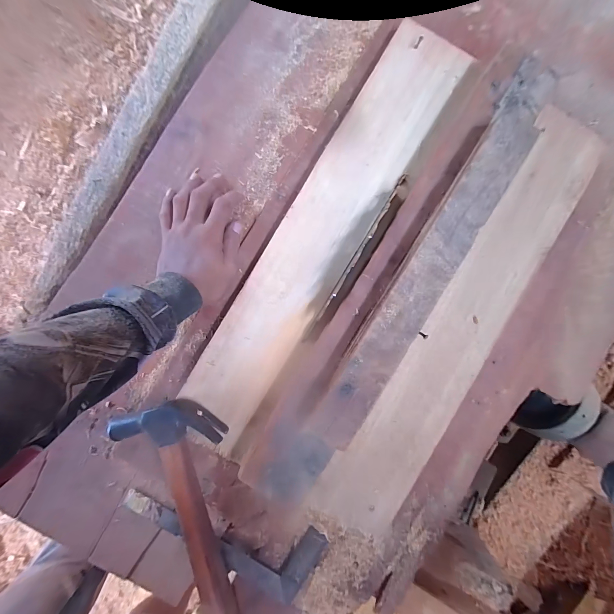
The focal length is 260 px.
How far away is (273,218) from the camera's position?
34.3 centimetres

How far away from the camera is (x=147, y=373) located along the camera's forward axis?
0.339 meters

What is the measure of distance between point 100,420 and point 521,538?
2.723 feet

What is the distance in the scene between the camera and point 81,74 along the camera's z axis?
0.872m

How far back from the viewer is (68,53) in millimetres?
855

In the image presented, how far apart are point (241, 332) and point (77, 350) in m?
0.154

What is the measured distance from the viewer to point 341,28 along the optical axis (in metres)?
0.353

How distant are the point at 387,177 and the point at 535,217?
0.191 metres

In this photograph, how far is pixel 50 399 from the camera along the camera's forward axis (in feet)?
0.596

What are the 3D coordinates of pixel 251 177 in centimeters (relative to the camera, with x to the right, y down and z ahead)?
(-7.3, -17.2, 34.8)

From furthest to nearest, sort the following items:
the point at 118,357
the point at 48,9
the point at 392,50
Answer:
the point at 48,9
the point at 392,50
the point at 118,357

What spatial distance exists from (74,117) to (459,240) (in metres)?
1.244

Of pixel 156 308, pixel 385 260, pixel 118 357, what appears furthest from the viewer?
pixel 385 260

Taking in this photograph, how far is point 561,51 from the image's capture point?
13.94 inches

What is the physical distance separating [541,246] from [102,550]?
68.3cm

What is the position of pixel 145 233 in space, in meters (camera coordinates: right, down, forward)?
(-0.210, -0.096, 0.342)

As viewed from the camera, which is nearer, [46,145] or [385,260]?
[385,260]

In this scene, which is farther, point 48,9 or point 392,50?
point 48,9

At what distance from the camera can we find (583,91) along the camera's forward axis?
355mm

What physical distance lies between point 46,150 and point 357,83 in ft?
3.619

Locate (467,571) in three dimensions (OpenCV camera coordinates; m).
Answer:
(0.252, 0.415, 0.412)

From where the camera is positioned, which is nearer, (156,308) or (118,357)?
(118,357)

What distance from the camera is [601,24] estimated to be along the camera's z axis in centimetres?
36.4
